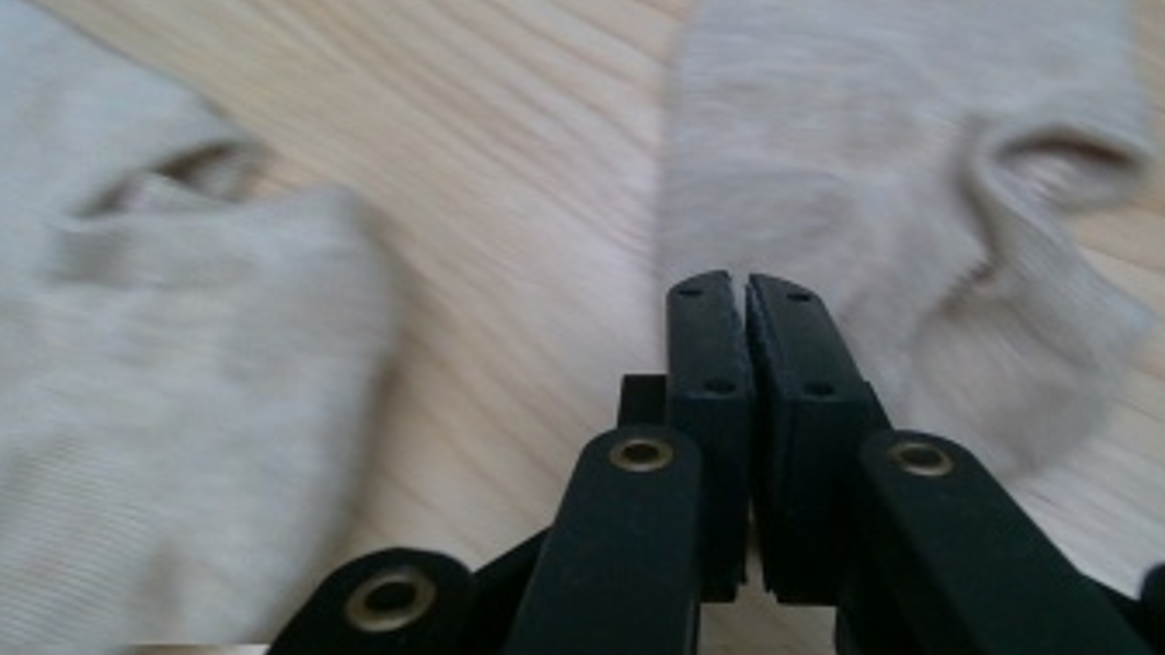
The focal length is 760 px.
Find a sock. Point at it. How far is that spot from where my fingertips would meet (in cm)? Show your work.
Where the fingertips would meet: at (734, 355), depth ≈ 11.2 cm
Sock: at (906, 109), depth ≈ 13.7 cm
Forward = object depth − fingertip depth = 13.7 − 11.2 = 2.5 cm
Right of the fingertips ≈ 3.4 cm
Down from the fingertips ≈ -4.4 cm
Straight-line distance = √(forward² + right² + down²) = √(2.5² + 3.4² + (-4.4)²) = 6.1 cm
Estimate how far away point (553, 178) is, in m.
0.13
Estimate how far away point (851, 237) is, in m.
0.12
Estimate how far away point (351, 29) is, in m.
0.14
